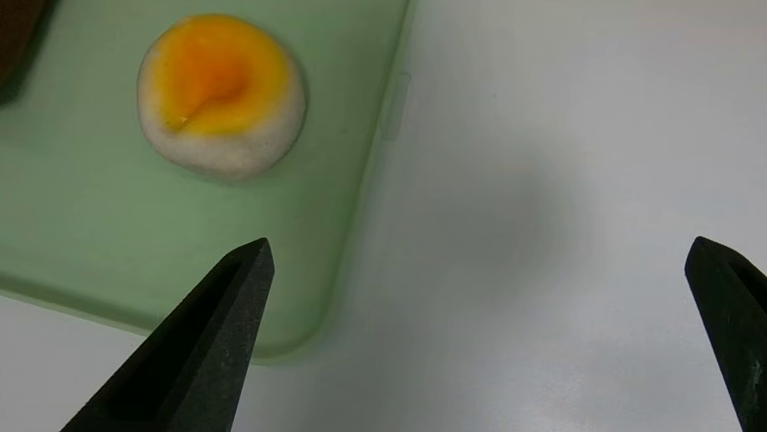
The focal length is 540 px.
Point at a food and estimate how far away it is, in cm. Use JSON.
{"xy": [220, 88], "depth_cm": 21.2}
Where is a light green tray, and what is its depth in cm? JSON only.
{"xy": [45, 211], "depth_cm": 24.9}
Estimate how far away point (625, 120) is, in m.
0.235
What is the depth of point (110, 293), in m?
0.245
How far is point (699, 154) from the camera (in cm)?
23.2
